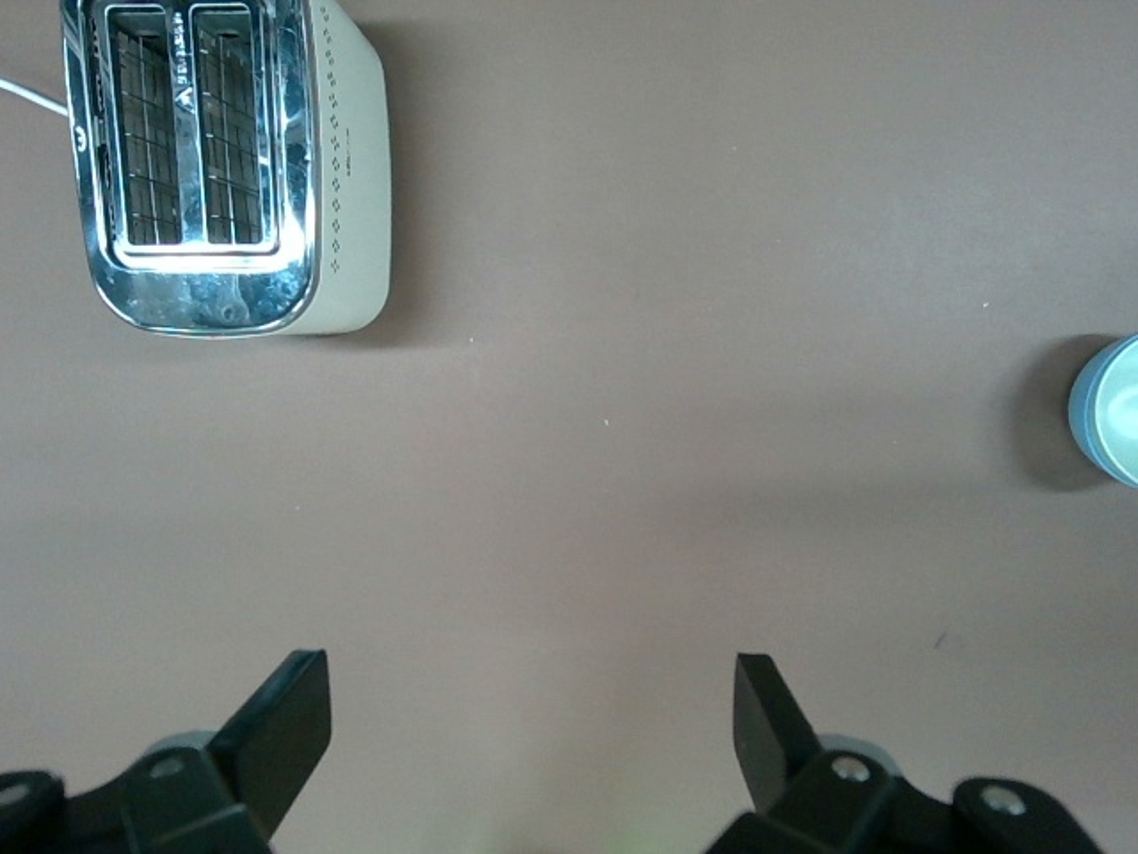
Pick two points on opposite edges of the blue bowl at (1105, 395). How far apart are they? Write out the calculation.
Real size ≈ 9.9 cm
Edges: (1103, 349), (1103, 470)
Size in pixels = 470 − 349 = 121 px
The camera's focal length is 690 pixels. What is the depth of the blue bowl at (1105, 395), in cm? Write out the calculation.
Distance from the camera = focal length × real size / size in pixels = 690 × 9.9 / 121 = 56.5 cm
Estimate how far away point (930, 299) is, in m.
0.59
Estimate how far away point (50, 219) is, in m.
0.61
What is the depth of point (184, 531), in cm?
64.8
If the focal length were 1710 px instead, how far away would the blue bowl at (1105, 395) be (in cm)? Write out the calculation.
Distance from the camera = focal length × real size / size in pixels = 1710 × 9.9 / 121 = 139.9 cm
